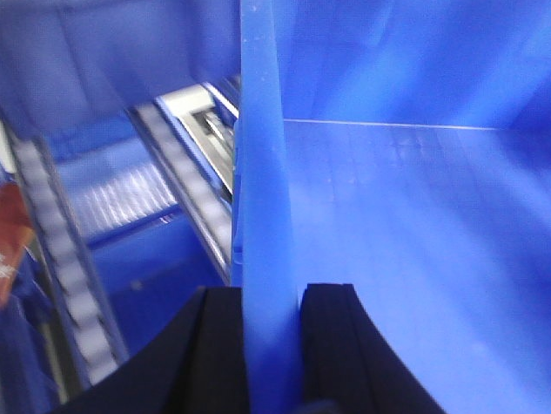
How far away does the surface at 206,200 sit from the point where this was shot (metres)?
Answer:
About 0.512 metres.
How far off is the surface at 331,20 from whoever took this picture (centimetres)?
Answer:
About 28.4 centimetres.
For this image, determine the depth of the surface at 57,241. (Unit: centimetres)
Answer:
About 46.7 centimetres.
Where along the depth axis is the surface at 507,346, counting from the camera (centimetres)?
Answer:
About 28.4 centimetres.
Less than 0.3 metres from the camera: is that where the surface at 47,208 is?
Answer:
No.
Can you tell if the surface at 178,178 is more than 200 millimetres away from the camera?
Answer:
Yes.
